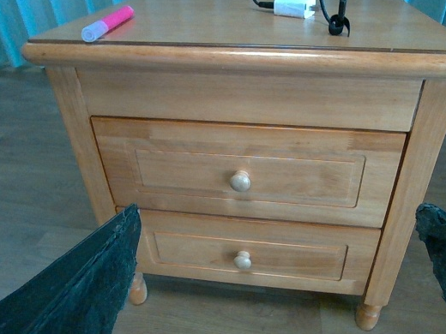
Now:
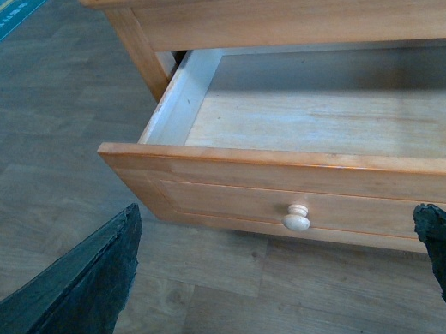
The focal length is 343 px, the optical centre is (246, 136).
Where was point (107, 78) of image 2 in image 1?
[21, 156]
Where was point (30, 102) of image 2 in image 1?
out of view
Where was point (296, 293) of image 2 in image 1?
out of view
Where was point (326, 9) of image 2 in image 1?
[257, 92]
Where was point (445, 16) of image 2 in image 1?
[352, 109]
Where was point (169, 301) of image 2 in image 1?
out of view
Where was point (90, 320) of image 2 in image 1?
on the gripper
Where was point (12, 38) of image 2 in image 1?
out of view
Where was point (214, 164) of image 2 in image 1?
hidden
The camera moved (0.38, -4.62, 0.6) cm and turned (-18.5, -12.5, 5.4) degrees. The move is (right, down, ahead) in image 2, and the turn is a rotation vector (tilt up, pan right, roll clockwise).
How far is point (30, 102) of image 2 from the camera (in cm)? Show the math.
Match in image 1: out of view, so can't triangulate
Estimated depth ≈ 118.5 cm
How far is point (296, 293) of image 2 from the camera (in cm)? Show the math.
Match in image 1: out of view, so can't triangulate
Estimated depth ≈ 59.0 cm
